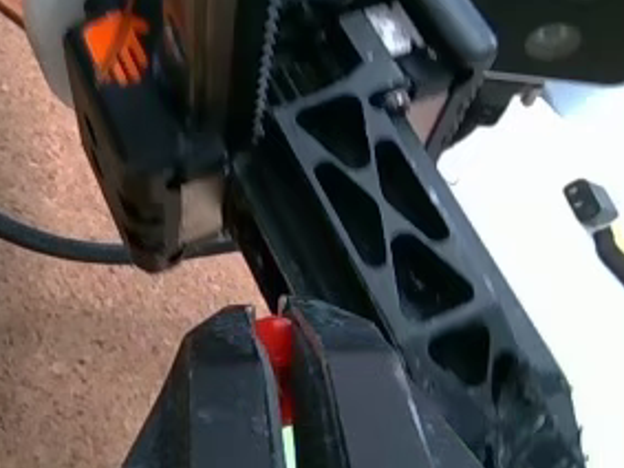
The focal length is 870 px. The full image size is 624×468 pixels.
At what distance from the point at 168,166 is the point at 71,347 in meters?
0.120

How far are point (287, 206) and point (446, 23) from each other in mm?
32

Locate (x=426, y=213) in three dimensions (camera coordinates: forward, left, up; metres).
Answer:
(0.112, -0.014, 0.003)

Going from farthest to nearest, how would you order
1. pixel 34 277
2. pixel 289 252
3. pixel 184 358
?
pixel 34 277 → pixel 289 252 → pixel 184 358

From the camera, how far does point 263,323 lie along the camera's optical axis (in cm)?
9.1

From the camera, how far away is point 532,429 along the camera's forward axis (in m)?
0.100

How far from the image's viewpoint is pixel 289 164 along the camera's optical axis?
0.373 ft

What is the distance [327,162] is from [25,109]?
0.539 feet

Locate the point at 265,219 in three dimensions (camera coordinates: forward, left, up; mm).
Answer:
(115, 6, 2)

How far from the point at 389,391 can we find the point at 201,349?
0.018 metres

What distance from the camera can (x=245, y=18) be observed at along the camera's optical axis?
97 mm

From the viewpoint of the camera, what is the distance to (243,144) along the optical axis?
0.115 meters

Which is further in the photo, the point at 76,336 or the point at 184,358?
the point at 76,336

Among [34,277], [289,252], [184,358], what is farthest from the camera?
[34,277]

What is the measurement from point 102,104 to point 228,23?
0.085 feet

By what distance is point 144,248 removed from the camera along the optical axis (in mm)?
130

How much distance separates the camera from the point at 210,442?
0.070 metres

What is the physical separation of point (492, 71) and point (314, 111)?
0.051 metres

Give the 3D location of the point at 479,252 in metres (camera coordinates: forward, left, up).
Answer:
(0.110, -0.020, -0.002)

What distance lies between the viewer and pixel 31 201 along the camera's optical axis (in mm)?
231

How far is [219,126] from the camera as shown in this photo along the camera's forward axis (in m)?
0.111

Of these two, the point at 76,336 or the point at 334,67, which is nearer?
the point at 334,67

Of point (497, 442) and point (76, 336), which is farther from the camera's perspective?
point (76, 336)
